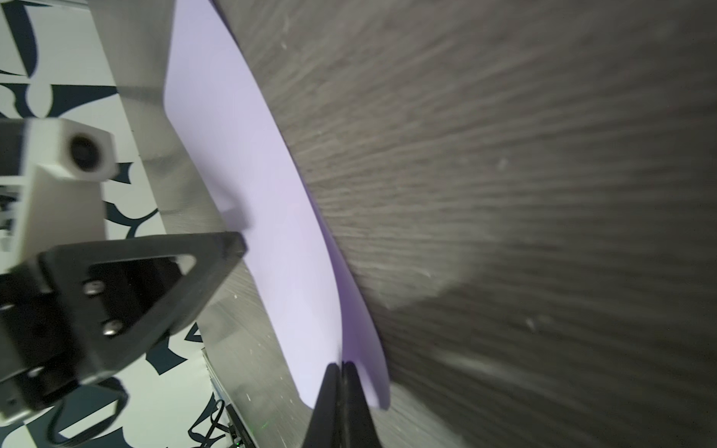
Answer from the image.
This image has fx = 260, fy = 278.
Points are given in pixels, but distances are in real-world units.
The distance from the point at x=324, y=351 to the point at x=93, y=90 is 692 mm.
Looking through the camera, the point at x=93, y=90 is about 481 mm away.
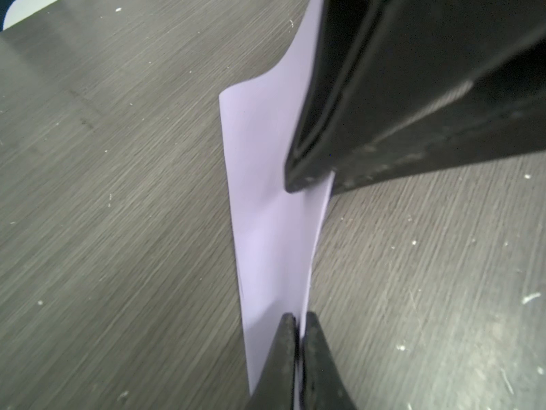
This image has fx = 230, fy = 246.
The distance from the point at x=218, y=232 to the point at x=168, y=131 is 90 mm.
Looking through the camera, the point at x=268, y=267 is about 116 mm away.
